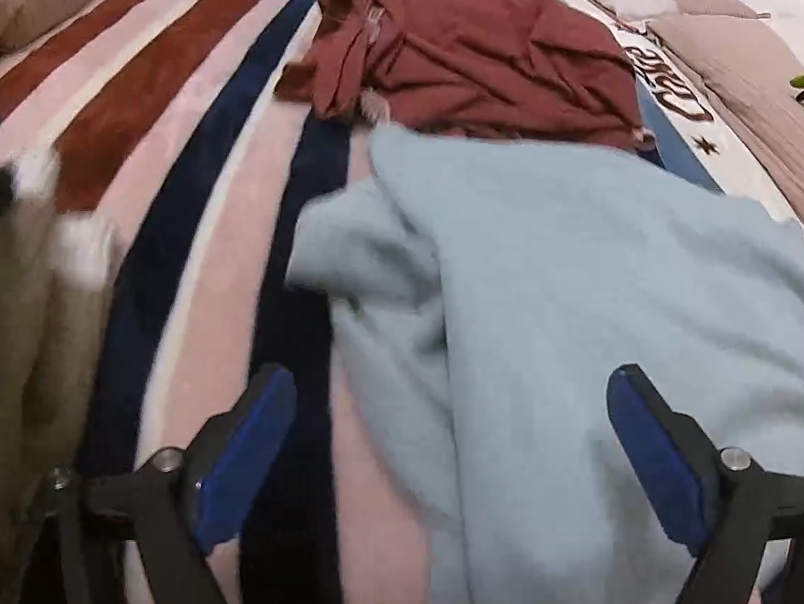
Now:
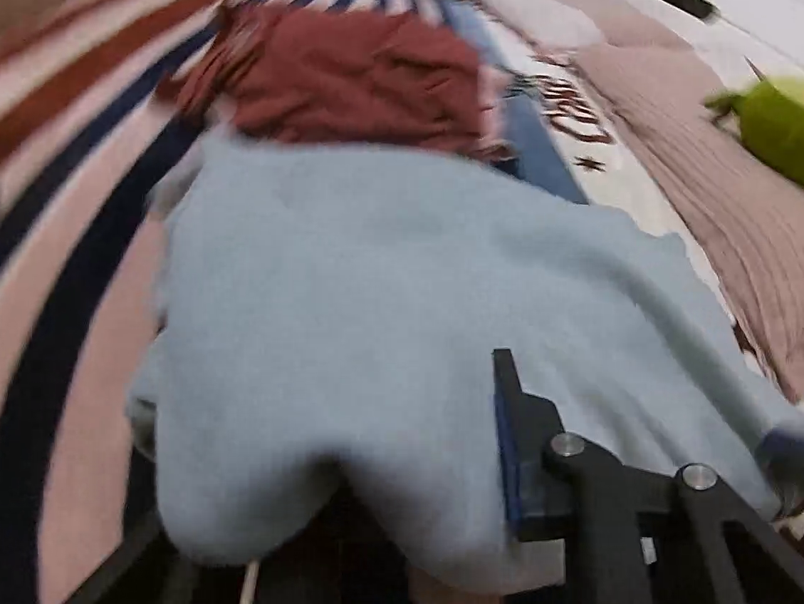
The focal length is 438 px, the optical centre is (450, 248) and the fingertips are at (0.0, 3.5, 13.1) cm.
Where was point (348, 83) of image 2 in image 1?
[505, 72]
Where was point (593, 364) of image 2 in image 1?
[790, 359]
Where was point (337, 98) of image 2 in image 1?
[500, 90]
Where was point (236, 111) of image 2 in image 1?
[391, 105]
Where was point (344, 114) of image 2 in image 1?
[513, 108]
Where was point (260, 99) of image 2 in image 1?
[419, 91]
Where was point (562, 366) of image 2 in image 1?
[769, 362]
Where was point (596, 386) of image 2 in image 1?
[795, 379]
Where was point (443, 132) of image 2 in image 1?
[609, 126]
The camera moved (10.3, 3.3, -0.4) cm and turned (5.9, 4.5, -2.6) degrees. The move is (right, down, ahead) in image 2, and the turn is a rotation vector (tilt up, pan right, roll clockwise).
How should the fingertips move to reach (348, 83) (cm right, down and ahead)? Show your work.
Same point in image 1: (505, 72)
Lens distortion: too large to triangulate
Depth by eye ≈ 32.0 cm
Right of the camera ≈ -8.0 cm
Down from the camera ≈ -13.0 cm
Offset = (right, down, depth) − fingertips = (-8.0, -13.0, 32.0) − (0.0, 3.5, 13.1) = (-8.0, -16.5, 18.9) cm
Between the fingers? no
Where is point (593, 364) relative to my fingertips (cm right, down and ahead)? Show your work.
Same point in image 1: (790, 359)
Lens distortion: too large to triangulate
Depth by eye ≈ 19.8 cm
Right of the camera ≈ 6.9 cm
Down from the camera ≈ 5.6 cm
Offset = (right, down, depth) − fingertips = (6.9, 5.6, 19.8) − (0.0, 3.5, 13.1) = (6.9, 2.1, 6.7) cm
Between the fingers? no
